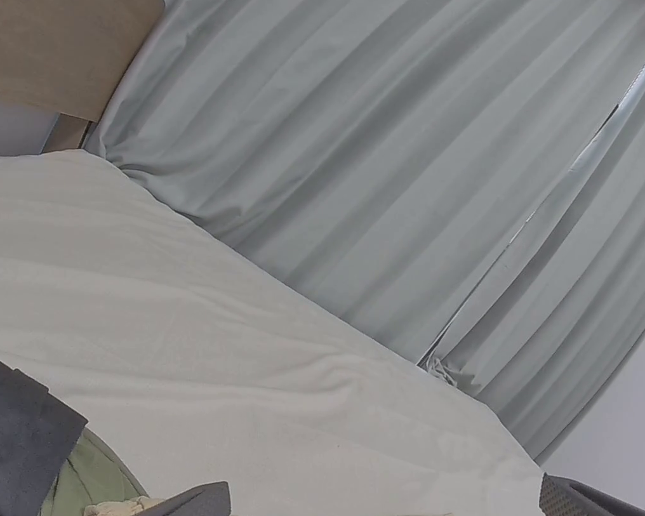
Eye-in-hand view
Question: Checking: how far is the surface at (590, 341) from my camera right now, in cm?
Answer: 139 cm.

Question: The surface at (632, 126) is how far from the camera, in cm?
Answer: 113 cm.

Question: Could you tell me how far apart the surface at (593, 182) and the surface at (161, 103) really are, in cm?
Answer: 167 cm.

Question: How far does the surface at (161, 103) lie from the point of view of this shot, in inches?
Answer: 36 in.

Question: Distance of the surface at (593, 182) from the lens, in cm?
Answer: 117 cm.

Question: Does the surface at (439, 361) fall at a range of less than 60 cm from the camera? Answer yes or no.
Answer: No.

